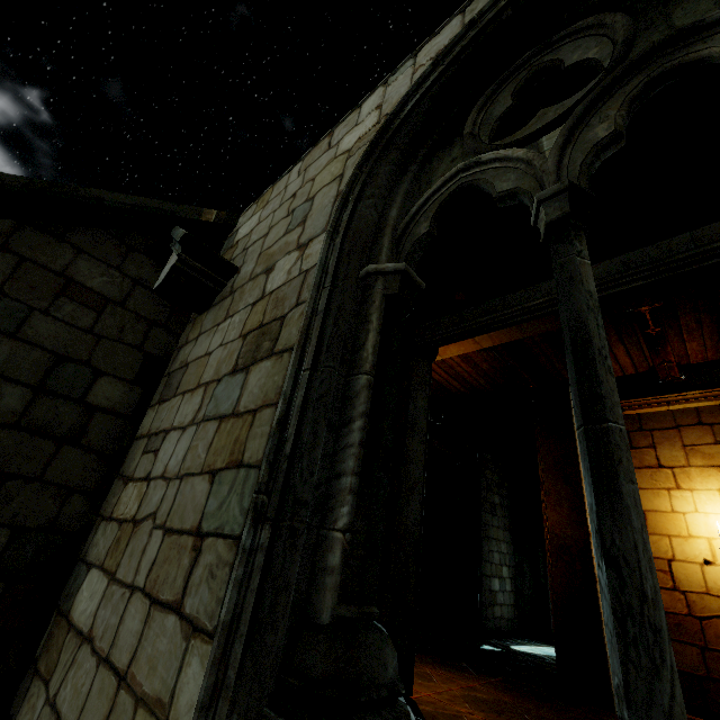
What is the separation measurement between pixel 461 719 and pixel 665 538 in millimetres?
4344

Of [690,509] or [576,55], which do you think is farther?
[690,509]

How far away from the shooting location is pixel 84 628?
2.44 m

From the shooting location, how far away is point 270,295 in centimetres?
289

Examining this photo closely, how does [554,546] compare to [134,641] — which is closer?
[134,641]

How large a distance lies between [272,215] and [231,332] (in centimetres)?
156

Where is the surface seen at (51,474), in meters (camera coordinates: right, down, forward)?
(-2.69, 0.99, 3.13)

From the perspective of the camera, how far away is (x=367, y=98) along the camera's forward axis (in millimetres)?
3516

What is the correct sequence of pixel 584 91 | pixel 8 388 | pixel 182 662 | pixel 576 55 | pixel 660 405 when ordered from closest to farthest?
pixel 182 662, pixel 584 91, pixel 576 55, pixel 8 388, pixel 660 405

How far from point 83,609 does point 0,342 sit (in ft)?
7.49

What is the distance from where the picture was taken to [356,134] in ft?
10.7

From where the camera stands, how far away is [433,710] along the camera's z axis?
4098mm

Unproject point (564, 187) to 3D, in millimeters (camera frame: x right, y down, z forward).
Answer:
(916, -775, 1615)

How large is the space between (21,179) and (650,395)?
9.26 m

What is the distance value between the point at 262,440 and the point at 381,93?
3.24 meters

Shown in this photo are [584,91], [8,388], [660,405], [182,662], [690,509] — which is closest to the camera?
[182,662]

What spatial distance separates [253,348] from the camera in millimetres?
2633

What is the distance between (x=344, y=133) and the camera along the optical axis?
352cm

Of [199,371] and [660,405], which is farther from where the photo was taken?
[660,405]

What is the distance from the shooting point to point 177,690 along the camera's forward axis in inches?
60.4

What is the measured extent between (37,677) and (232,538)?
2.34 meters

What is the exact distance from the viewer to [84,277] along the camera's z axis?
12.0ft

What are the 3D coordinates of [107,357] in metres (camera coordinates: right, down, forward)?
(-2.56, -0.03, 3.64)
